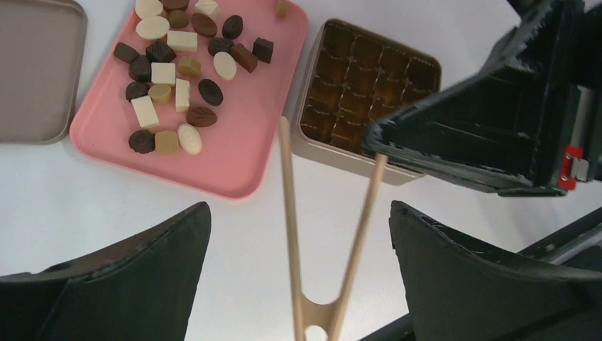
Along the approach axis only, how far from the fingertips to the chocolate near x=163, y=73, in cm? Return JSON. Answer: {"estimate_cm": 24.4}
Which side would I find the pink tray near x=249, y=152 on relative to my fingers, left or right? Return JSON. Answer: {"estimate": "left"}
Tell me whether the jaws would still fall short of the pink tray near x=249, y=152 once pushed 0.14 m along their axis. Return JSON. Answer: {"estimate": true}
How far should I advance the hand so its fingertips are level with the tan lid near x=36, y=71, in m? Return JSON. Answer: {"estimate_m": 0.231}
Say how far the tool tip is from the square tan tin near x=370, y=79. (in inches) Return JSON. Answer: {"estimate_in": 12.6}
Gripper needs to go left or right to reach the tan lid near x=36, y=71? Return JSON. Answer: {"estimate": "left"}
